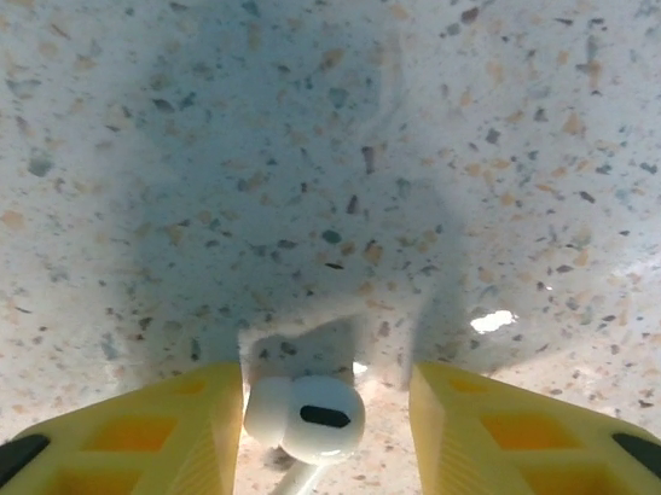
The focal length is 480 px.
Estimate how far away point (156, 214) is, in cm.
8.2
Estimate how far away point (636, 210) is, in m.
0.088
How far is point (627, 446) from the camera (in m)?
0.060
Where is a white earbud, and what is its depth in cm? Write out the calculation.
Position in the image: (305, 418)
Edges: (252, 436), (362, 433)
Size in the image = sqrt((362 - 252)^2 + (436 - 433)^2) = 110 px
Actual size ≈ 2.0 cm
Distance = focal length * actual size / size in the image = 480 * 2.0 / 110 = 8.7 cm
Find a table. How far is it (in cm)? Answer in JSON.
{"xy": [293, 97], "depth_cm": 7.8}
